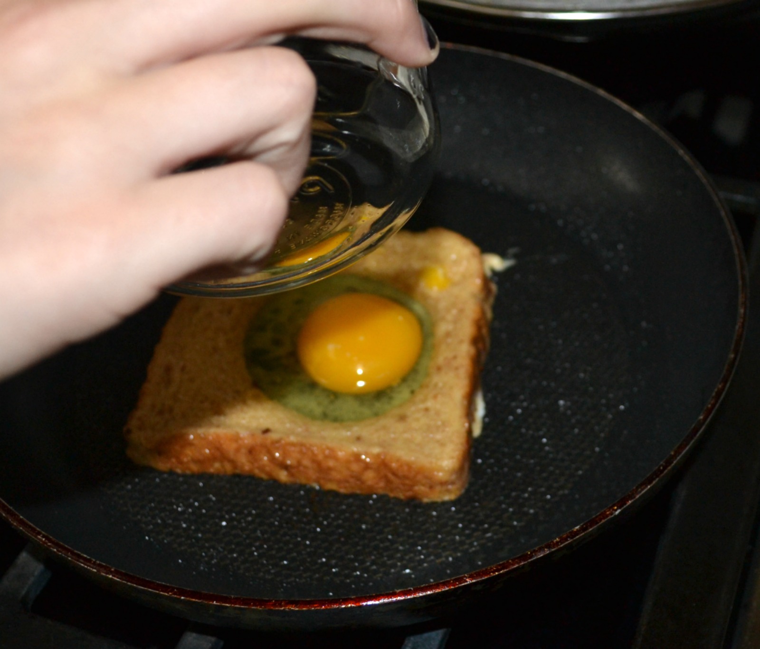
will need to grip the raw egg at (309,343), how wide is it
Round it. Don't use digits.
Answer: Two inches.
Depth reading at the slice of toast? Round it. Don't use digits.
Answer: Thirteen inches.
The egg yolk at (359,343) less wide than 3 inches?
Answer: Yep.
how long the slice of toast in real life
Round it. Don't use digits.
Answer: Four inches.
